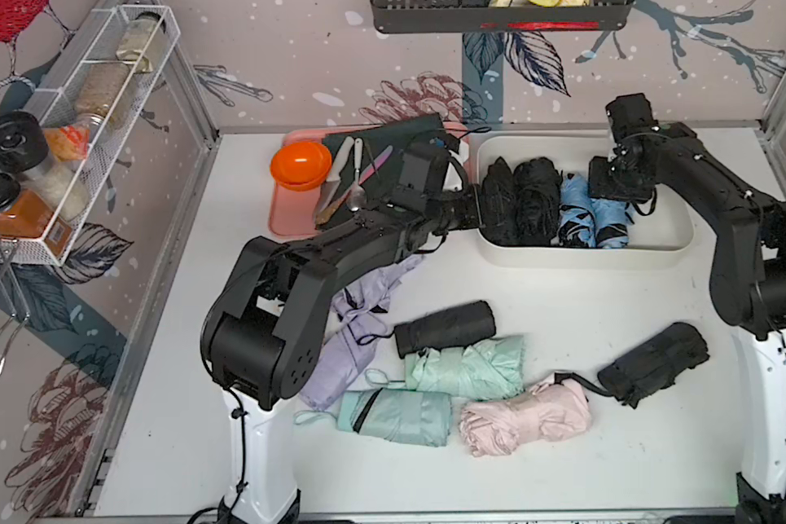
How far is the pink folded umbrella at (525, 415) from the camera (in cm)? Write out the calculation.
Physical size ≈ 18.3 cm
Edges: (461, 431), (589, 399)
Size in pixels = √((589 − 461)² + (431 − 399)²) = 132 px
Focal length ≈ 590 px
Distance from the camera = focal length × physical size / size in pixels = 590 × 18.3 / 132 = 81.8 cm
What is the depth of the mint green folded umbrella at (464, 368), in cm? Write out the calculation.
Physical size ≈ 17.3 cm
Edges: (405, 368), (524, 368)
Size in pixels = 524 − 405 = 119 px
Distance from the camera = focal length × physical size / size in pixels = 590 × 17.3 / 119 = 85.8 cm
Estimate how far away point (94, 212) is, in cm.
71.8
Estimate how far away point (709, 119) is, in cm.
127.5
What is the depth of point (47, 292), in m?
0.820
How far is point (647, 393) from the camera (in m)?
0.852
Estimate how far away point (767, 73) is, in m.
1.208
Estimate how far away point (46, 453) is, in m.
0.803
